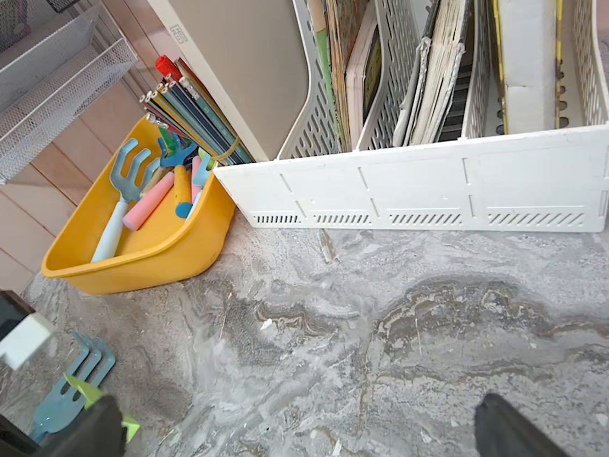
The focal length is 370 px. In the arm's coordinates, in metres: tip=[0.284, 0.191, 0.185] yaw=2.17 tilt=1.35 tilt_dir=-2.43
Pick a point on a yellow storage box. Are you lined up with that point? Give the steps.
Yellow storage box: at (137, 270)
Going straight down, the gripper lands: below the picture
Gap right in the picture ≈ -0.265 m
Gap up in the picture ≈ 0.231 m
Picture right, in the arm's axes = (cos(yaw), sin(yaw)) = (cos(2.17), sin(2.17)) = (-0.564, 0.826)
Picture up, in the arm's axes = (-sin(yaw), cos(yaw)) = (-0.826, -0.564)
Move = gap right × picture right + gap up × picture up = -0.265 × (-0.564, 0.826) + 0.231 × (-0.826, -0.564) = (-0.041, -0.349) m
New position = tip + move = (0.284, 0.191) + (-0.041, -0.349) = (0.243, -0.158) m
Distance to move = √((-0.041)² + (-0.349)²) = 0.351 m
Lined up (within 0.02 m)? 0.351 ≥ 0.02, so no
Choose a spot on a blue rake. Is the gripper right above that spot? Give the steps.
Blue rake: at (59, 411)
Going straight down, the gripper lands: below the picture
Gap right in the picture ≈ -0.361 m
Gap up in the picture ≈ 0.121 m
Picture right, in the arm's axes = (cos(yaw), sin(yaw)) = (cos(2.17), sin(2.17)) = (-0.564, 0.826)
Picture up, in the arm's axes = (-sin(yaw), cos(yaw)) = (-0.826, -0.564)
Move = gap right × picture right + gap up × picture up = -0.361 × (-0.564, 0.826) + 0.121 × (-0.826, -0.564) = (0.104, -0.366) m
New position = tip + move = (0.284, 0.191) + (0.104, -0.366) = (0.388, -0.175) m
Distance to move = √(0.104² + (-0.366)²) = 0.380 m
Lined up (within 0.02 m)? 0.380 ≥ 0.02, so no
